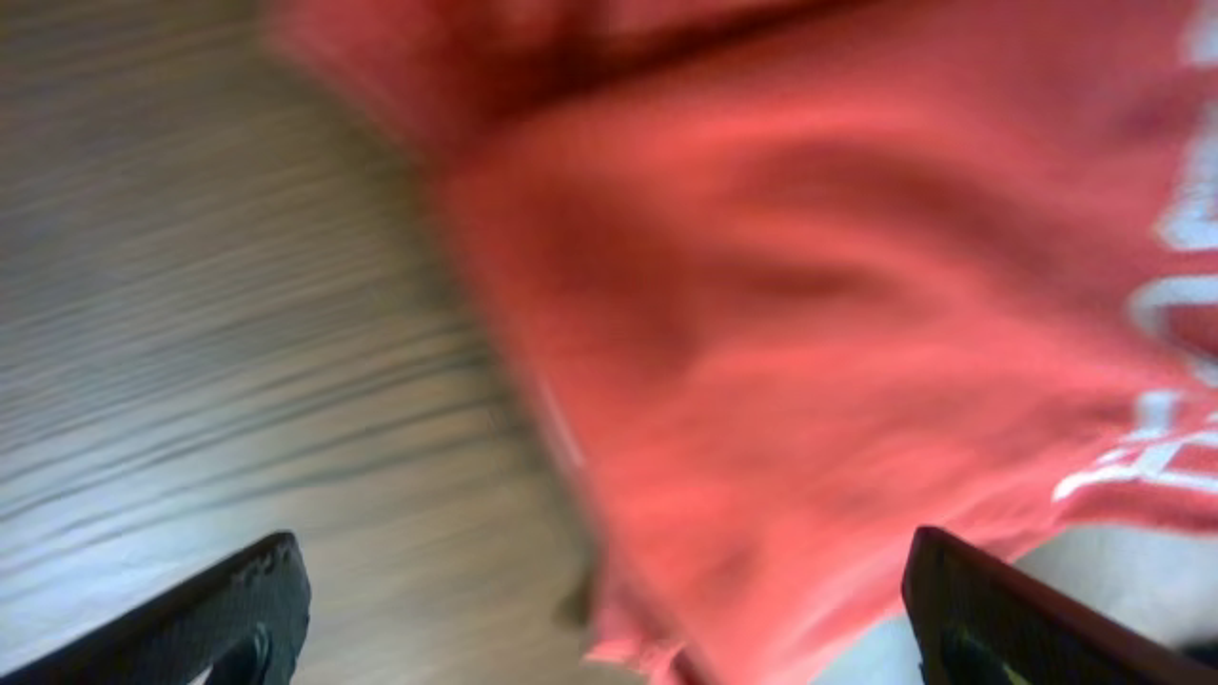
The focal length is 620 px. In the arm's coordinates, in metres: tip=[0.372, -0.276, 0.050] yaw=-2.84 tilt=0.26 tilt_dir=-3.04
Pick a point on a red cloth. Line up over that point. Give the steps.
Red cloth: pixel (785, 286)
Going straight down, the gripper lands at: (544, 372)
Offset right in the image ≈ 0.045 m
Offset up in the image ≈ 0.028 m
Image right, in the arm's axes = (cos(yaw), sin(yaw)) = (cos(-2.84), sin(-2.84)) = (-0.955, -0.297)
Image up, in the arm's axes = (-sin(yaw), cos(yaw)) = (0.297, -0.955)
Move = offset right × image right + offset up × image up = 0.045 × (-0.955, -0.297) + 0.028 × (0.297, -0.955) = (-0.035, -0.040) m
New position = tip + move = (0.372, -0.276) + (-0.035, -0.040) = (0.337, -0.316) m
Distance to move = √((-0.035)² + (-0.040)²) = 0.053 m
Lined up already (within 0.02 m)? 0.053 ≥ 0.02, so no
